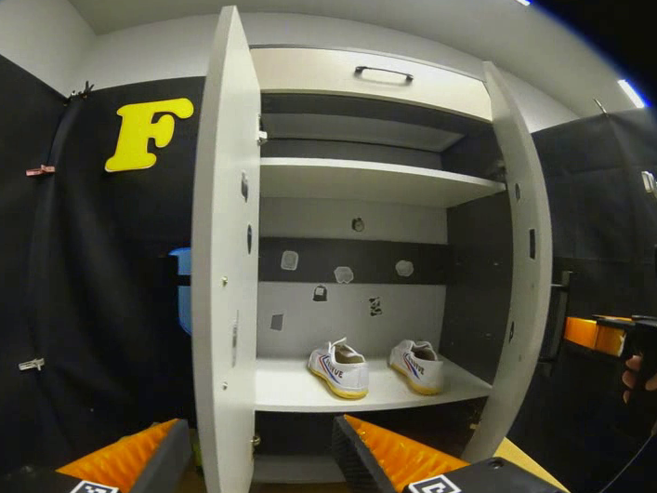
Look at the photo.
I need to know if the point at [487, 339] is closer than 50 inches to the camera.
(A) Yes
(B) No
=> (A) Yes
What is the depth value of the point at [358, 198]?
(A) 43.4 inches
(B) 28.9 inches
=> (B) 28.9 inches
Which of the point at [461, 339] and the point at [158, 160] is at the front, depth-wise?
(A) the point at [461, 339]
(B) the point at [158, 160]
=> (A) the point at [461, 339]
Give me the direct distance from the point at [358, 198] to the point at [158, 160].
(A) 100.0 inches
(B) 50.0 inches
(C) 25.0 inches
(D) 199.8 inches
=> (C) 25.0 inches
Check if the point at [232, 322] is closer to camera than the point at [399, 260].
(A) Yes
(B) No
=> (A) Yes
How much distance lies between the point at [340, 280] and the point at [399, 260], point to point?
(A) 10.0 inches
(B) 6.5 inches
(C) 15.2 inches
=> (B) 6.5 inches
So how far away from us is the point at [340, 280] in this picture?
(A) 54.6 inches
(B) 28.8 inches
=> (B) 28.8 inches
The point at [487, 339] and the point at [232, 322]: distance?
(A) 51.2 inches
(B) 21.2 inches
(C) 32.9 inches
=> (B) 21.2 inches
